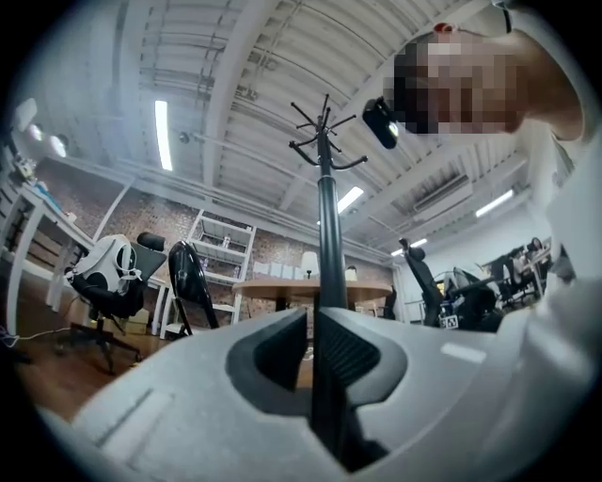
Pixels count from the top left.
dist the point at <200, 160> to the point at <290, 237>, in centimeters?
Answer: 241.9
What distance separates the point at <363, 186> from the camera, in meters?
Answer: 2.556
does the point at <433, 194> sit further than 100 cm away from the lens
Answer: Yes
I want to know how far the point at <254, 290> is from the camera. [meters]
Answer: 0.588
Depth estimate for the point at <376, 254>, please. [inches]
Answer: 172.5
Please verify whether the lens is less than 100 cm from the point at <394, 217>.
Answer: No
